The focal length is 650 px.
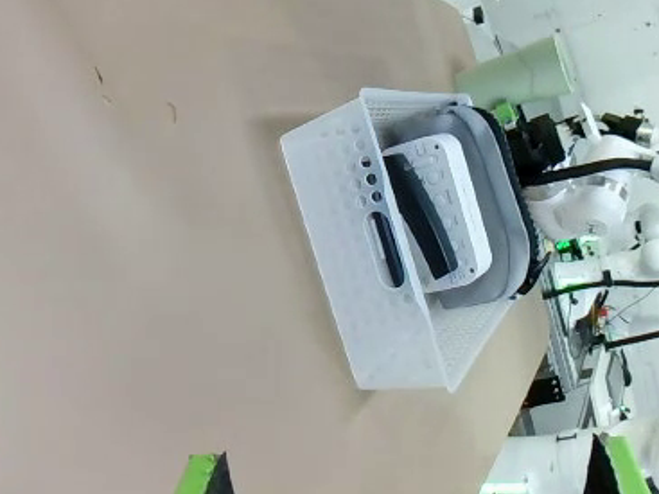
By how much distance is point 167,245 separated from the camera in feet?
1.10

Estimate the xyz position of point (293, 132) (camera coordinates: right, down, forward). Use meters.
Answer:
(-0.025, -0.080, 0.449)

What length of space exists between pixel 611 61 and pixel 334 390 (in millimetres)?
2972

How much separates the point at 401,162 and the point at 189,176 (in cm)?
24.5

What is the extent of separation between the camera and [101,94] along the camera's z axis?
1.026 feet

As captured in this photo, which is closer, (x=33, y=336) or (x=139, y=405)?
(x=33, y=336)

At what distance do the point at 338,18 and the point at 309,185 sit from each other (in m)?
0.23

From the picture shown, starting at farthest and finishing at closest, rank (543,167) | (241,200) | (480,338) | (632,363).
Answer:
(632,363)
(543,167)
(480,338)
(241,200)

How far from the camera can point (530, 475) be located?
0.94 m

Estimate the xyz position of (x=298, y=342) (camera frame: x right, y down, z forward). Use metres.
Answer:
(-0.020, 0.061, 0.418)

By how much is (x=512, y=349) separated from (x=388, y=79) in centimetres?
40.5

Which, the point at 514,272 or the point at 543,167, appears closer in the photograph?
the point at 514,272

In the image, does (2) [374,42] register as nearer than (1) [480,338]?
No

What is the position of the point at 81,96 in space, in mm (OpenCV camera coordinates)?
(-123, -75, 302)

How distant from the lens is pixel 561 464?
93.3 cm

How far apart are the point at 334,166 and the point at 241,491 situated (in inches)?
8.62

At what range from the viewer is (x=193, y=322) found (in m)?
0.34

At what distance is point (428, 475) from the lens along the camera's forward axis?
53.6 centimetres

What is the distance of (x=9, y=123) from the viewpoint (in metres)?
0.26

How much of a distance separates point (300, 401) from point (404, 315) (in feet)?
0.30

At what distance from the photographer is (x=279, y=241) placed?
1.396 ft

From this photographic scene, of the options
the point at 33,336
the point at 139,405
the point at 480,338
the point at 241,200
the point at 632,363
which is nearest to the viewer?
the point at 33,336

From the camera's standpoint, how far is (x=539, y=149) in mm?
937
